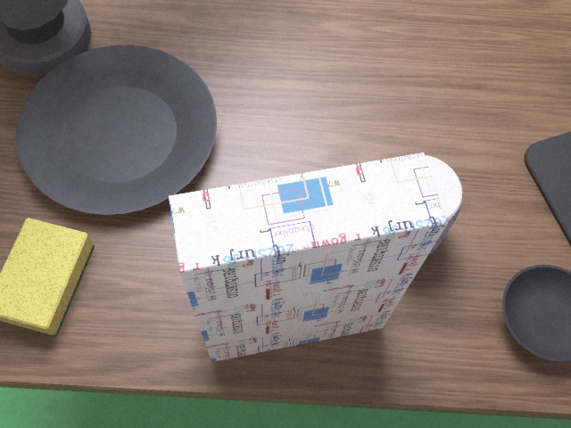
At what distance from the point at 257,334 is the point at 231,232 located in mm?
207

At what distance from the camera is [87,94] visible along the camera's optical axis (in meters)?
0.83

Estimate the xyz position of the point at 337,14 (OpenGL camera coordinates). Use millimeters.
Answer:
(71, 272, -898)

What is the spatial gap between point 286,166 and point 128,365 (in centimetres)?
29.3

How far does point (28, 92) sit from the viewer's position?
83.2 cm

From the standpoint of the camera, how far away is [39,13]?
0.76m

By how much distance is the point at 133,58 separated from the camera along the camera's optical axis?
83.7cm

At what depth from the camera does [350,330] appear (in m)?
0.69

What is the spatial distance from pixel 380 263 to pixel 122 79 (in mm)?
477

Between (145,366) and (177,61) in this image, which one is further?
(177,61)

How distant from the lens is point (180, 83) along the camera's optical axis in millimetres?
826

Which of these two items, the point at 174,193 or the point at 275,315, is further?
the point at 174,193

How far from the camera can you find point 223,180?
78.7 centimetres

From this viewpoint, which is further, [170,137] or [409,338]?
[170,137]

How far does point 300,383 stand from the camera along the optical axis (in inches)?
27.17

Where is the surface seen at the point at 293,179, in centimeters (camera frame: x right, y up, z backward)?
(0.6, 2.5, -47.0)

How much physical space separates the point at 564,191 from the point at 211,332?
0.46 metres
